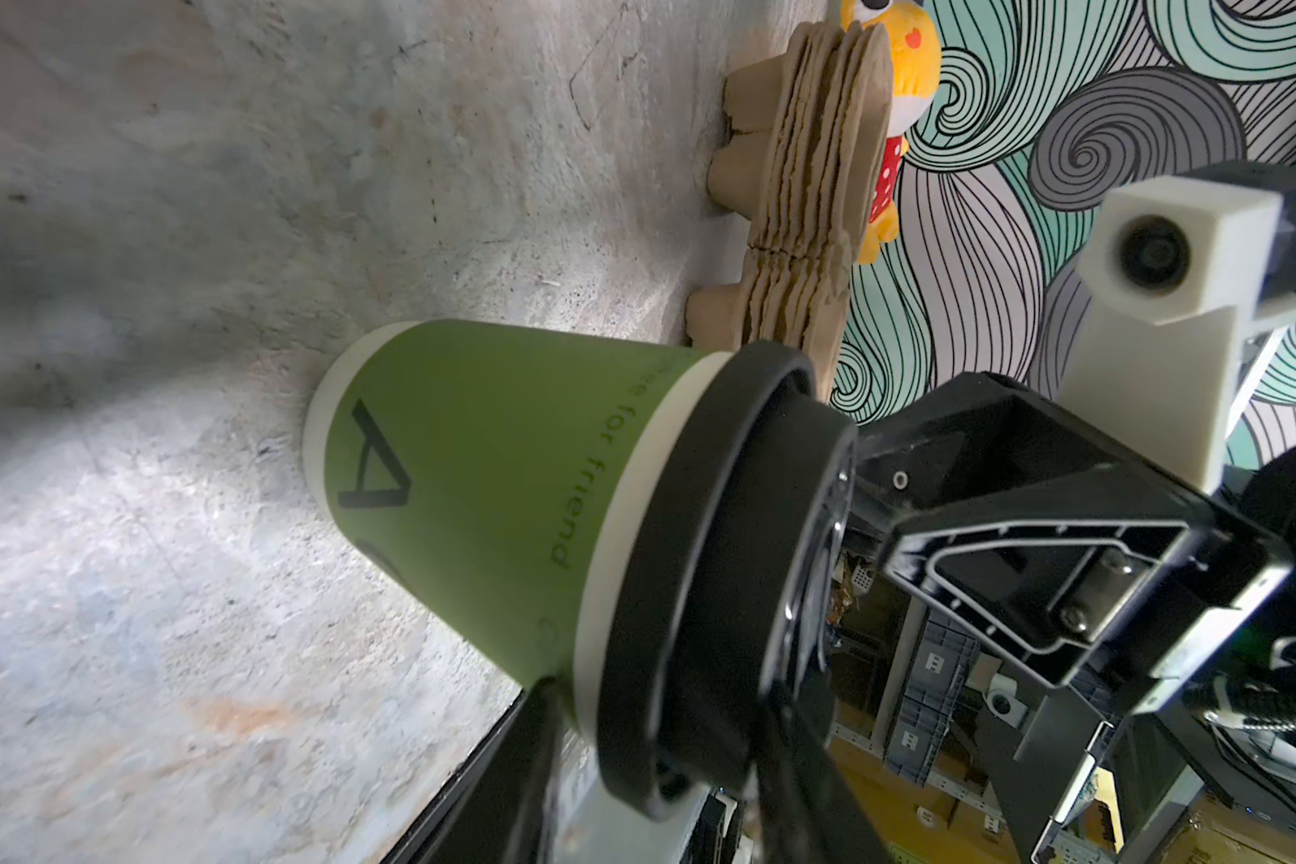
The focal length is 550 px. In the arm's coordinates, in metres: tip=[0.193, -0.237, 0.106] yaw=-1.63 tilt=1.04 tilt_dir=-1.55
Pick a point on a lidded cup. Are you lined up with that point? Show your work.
Lidded cup: at (473, 471)
Where the gripper would land, going straight down: (645, 707)
Offset right in the picture ~ 0.004 m
Offset up in the picture ~ 0.029 m
Picture right, in the arm's axes = (cos(yaw), sin(yaw)) = (cos(-1.63), sin(-1.63)) = (-0.059, -0.998)
Picture up, in the arm's axes = (-sin(yaw), cos(yaw)) = (0.998, -0.059)
Move = offset right * picture right + offset up * picture up = 0.004 * (-0.059, -0.998) + 0.029 * (0.998, -0.059) = (0.029, -0.006) m
Target = tip + move = (0.193, -0.237) + (0.029, -0.006) = (0.222, -0.243) m
Distance to move = sqrt(0.029**2 + (-0.006)**2) = 0.030 m
Lined up (within 0.02 m)? 0.030 >= 0.02, so no
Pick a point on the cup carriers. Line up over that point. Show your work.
Cup carriers: at (802, 167)
Where the gripper would land, going straight down: (645, 707)
Offset right in the picture ~ 0.218 m
Offset up in the picture ~ 0.074 m
Picture right, in the arm's axes = (cos(yaw), sin(yaw)) = (cos(-1.63), sin(-1.63)) = (-0.059, -0.998)
Picture up, in the arm's axes = (-sin(yaw), cos(yaw)) = (0.998, -0.059)
Move = offset right * picture right + offset up * picture up = 0.218 * (-0.059, -0.998) + 0.074 * (0.998, -0.059) = (0.061, -0.222) m
Target = tip + move = (0.193, -0.237) + (0.061, -0.222) = (0.254, -0.459) m
Distance to move = sqrt(0.061**2 + (-0.222)**2) = 0.230 m
Lined up before moving (within 0.02 m)? 0.230 >= 0.02, so no
